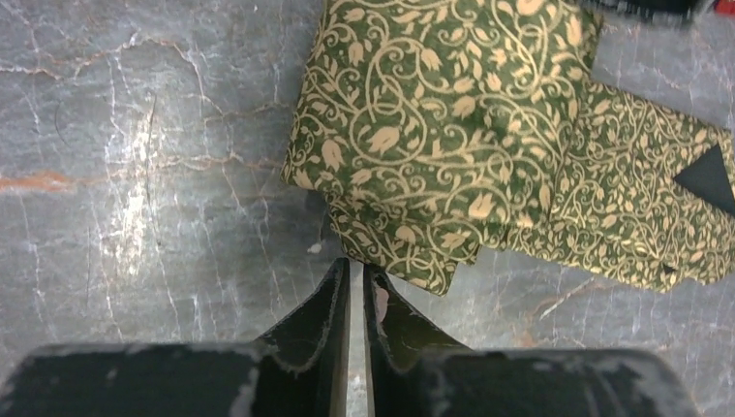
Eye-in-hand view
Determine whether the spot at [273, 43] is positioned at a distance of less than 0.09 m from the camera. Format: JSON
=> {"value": false}
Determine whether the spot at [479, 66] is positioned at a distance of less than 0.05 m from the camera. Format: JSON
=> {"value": false}
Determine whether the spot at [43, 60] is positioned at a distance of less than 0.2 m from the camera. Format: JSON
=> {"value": true}
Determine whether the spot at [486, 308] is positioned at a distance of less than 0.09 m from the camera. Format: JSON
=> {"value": false}
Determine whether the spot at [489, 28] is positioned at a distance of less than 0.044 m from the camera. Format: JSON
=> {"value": false}
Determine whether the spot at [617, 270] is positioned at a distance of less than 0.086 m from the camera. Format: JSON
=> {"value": false}
